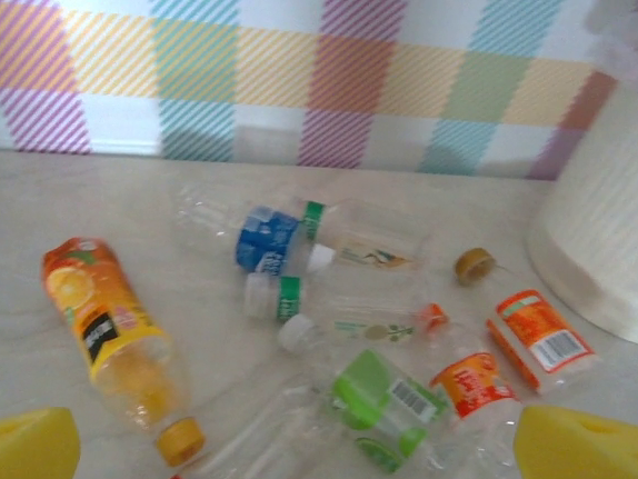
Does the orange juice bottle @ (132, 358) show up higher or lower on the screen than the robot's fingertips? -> higher
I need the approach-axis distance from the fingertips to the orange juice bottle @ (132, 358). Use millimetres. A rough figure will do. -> 181
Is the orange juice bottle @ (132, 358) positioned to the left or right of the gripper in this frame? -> left
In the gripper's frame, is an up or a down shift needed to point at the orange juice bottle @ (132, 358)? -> down
